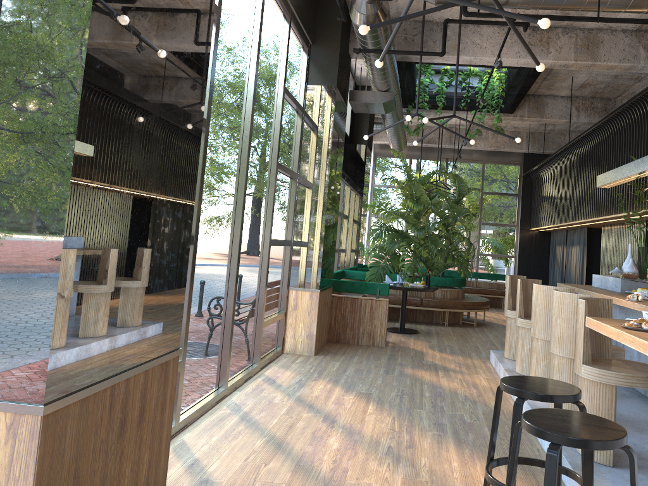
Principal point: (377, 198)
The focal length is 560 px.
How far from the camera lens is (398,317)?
10.5 meters

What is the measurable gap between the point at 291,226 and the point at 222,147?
8.04ft

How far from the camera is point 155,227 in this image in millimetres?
2478

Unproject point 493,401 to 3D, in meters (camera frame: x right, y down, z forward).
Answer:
(1.08, 1.89, 5.22)

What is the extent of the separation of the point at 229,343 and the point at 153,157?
2.74 metres

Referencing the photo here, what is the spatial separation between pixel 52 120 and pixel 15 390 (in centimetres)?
89

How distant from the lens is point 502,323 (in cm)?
1108

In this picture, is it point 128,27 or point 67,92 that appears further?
point 128,27

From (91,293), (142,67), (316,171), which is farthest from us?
(316,171)

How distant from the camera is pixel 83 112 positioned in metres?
1.90

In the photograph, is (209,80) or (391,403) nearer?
(209,80)

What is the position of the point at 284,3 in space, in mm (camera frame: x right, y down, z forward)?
(-950, -1979, 5714)

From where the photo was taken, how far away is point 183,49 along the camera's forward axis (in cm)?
264

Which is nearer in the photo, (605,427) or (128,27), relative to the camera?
(128,27)

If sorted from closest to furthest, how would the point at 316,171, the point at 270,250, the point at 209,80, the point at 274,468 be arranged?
the point at 274,468
the point at 209,80
the point at 270,250
the point at 316,171

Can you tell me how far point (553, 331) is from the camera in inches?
172

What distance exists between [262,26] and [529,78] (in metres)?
4.69

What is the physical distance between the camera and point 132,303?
2326mm

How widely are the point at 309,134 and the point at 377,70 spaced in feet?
3.79

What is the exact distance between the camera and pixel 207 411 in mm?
4325

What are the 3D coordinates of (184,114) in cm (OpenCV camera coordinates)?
(-93, -40, 269)

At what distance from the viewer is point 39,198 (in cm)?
187

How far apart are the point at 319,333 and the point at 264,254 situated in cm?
167
